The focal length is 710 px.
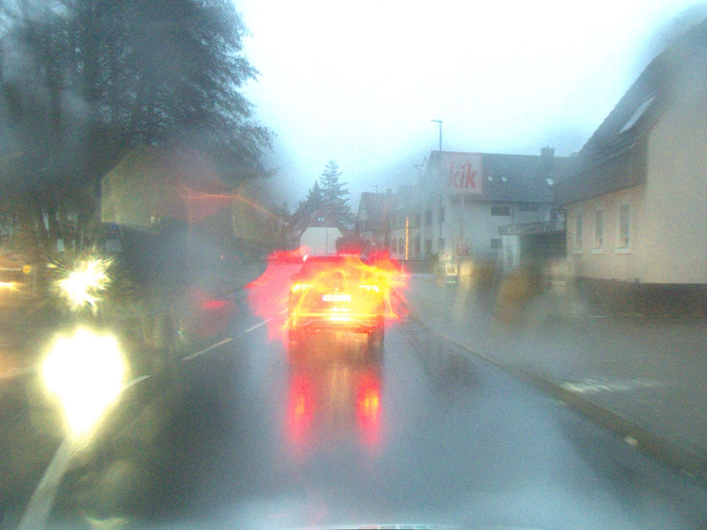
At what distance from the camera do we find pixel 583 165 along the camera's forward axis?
76.6 ft

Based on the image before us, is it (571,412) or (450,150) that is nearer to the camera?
(571,412)

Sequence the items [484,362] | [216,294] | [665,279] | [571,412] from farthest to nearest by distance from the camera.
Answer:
1. [216,294]
2. [665,279]
3. [484,362]
4. [571,412]

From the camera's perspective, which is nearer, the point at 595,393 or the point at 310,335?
the point at 595,393

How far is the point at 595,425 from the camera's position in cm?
667

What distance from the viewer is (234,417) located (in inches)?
288

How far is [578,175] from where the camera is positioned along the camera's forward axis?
23.9m

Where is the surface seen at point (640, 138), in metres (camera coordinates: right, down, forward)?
(7.69, -3.25, 18.89)

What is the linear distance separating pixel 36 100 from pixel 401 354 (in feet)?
44.9

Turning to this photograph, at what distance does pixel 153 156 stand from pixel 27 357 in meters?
6.43

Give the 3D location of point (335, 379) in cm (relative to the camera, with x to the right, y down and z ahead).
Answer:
(-32, 189, 1242)

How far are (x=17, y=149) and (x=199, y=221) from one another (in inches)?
764

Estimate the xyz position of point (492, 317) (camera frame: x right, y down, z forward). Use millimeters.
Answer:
(3519, 1264, 18019)

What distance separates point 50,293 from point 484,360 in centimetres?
1831

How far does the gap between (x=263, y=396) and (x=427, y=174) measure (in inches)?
1189

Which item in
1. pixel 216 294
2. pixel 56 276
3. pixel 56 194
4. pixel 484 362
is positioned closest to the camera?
pixel 484 362

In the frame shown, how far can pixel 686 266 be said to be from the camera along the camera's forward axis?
1878 cm

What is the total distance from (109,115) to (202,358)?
13.3m

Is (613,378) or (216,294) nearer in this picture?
(613,378)

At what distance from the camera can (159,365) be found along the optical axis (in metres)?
10.5

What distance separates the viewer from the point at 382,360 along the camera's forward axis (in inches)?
490

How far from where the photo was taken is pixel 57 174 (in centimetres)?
2409

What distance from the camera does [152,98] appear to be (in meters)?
27.9
